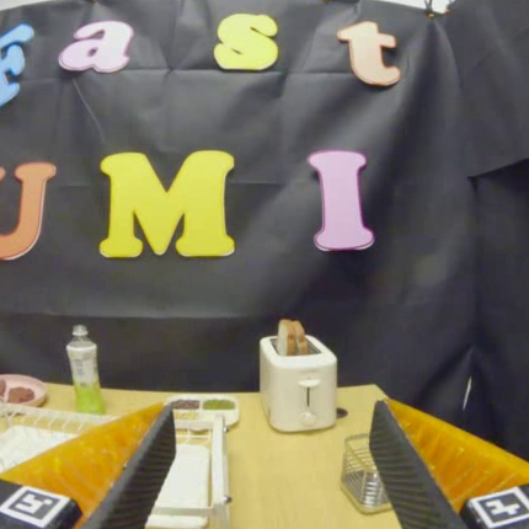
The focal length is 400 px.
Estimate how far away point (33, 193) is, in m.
0.913
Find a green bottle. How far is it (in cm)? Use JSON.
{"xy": [84, 370], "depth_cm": 69.5}
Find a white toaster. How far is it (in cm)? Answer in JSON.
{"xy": [298, 384], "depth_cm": 66.8}
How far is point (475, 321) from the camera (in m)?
1.086
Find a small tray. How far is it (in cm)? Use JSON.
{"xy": [204, 405], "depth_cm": 77.8}
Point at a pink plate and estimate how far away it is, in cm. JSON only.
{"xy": [4, 394], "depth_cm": 68.5}
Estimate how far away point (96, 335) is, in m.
0.935
